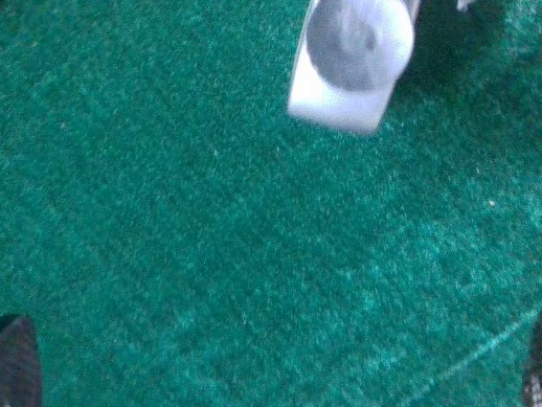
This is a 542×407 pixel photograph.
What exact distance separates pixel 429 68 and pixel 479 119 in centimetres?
3.6

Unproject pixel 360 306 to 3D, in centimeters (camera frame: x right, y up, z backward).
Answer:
(4.9, -5.6, -35.0)

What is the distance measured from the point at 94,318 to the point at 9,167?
0.10 metres

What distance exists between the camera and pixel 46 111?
33.4 centimetres

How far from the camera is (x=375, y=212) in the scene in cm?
33.6

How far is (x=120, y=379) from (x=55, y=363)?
0.129 feet

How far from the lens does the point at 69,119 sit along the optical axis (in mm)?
334

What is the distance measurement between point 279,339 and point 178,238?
81 mm

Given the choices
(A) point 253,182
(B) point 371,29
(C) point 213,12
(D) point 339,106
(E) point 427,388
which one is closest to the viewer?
(B) point 371,29

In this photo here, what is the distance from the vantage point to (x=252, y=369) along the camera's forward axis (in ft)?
1.20

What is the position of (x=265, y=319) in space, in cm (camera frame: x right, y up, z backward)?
(-0.3, -6.5, -35.6)

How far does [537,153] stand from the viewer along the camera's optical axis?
0.32 meters

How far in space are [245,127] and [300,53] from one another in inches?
4.36

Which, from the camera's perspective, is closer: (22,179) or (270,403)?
(22,179)

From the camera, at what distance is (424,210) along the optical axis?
1.095 feet

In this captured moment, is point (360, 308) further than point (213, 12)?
Yes

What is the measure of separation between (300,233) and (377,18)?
17.2 centimetres

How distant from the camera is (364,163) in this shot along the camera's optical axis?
32.9 cm

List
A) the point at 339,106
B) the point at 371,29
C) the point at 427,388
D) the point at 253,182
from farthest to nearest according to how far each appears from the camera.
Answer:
the point at 427,388 → the point at 253,182 → the point at 339,106 → the point at 371,29

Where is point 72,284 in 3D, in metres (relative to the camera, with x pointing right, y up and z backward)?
(-0.112, -0.046, -0.359)

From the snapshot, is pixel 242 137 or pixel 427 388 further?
pixel 427 388

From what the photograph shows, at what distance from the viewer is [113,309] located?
0.36 metres

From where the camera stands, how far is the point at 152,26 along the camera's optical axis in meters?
0.32
